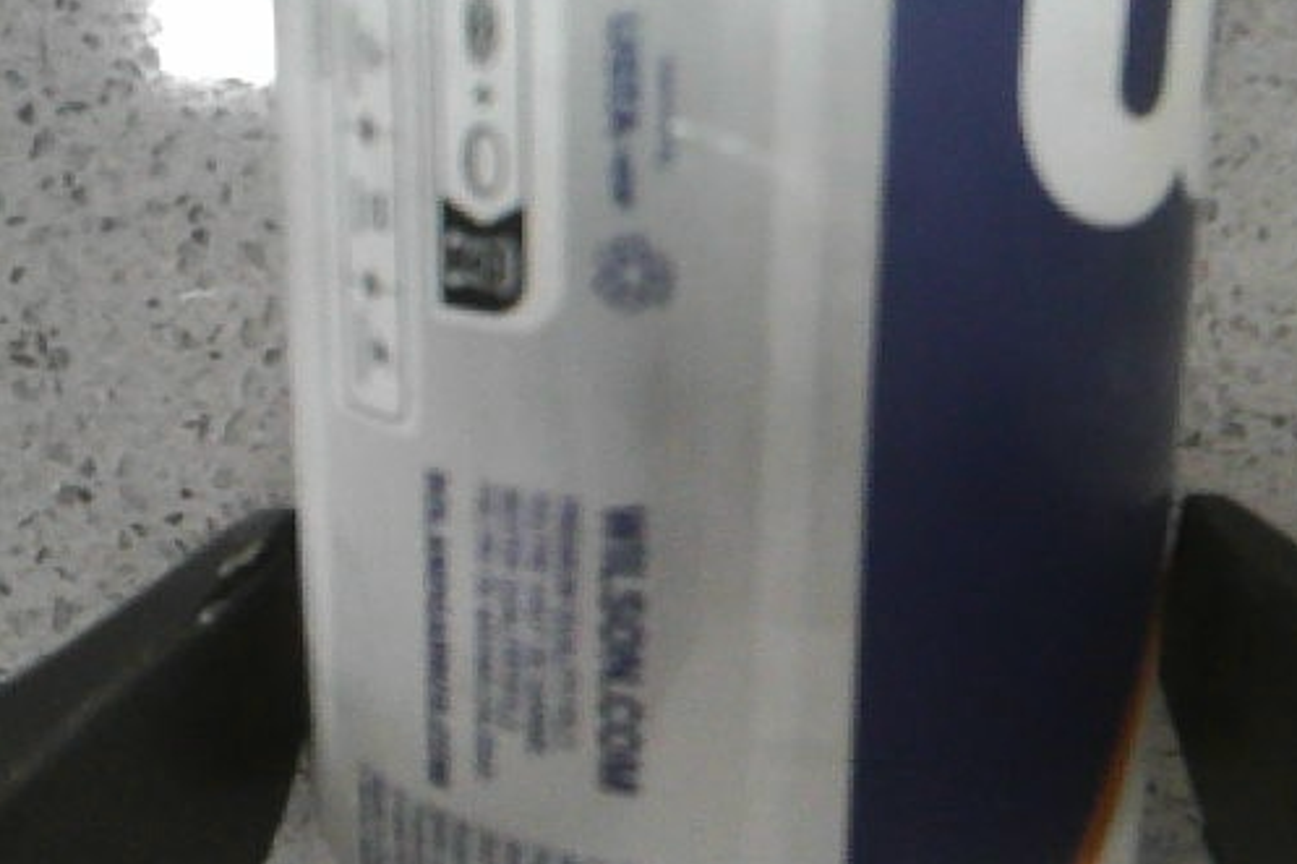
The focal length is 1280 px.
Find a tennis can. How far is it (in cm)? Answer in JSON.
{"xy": [750, 306], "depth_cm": 7.2}
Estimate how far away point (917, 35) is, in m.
0.070
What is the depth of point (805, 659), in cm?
7.7
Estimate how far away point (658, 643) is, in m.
0.077
